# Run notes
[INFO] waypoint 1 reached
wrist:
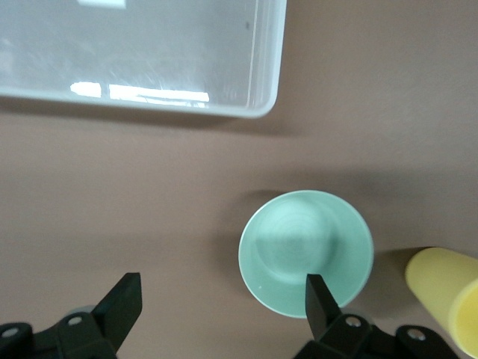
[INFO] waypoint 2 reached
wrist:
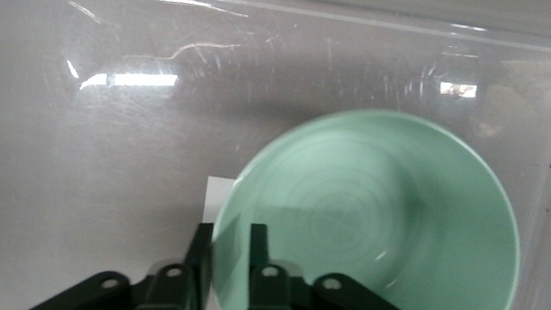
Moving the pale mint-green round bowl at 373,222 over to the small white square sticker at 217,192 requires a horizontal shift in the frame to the left.
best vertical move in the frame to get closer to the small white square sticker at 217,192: up
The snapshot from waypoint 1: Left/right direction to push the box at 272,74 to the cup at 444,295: right.
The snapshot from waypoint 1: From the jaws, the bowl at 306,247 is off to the right as seen in the photo.
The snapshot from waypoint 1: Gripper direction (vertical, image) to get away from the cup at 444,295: up.
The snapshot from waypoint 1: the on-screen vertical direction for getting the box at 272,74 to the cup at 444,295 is down
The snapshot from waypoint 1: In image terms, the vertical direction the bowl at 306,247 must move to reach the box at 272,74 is up.
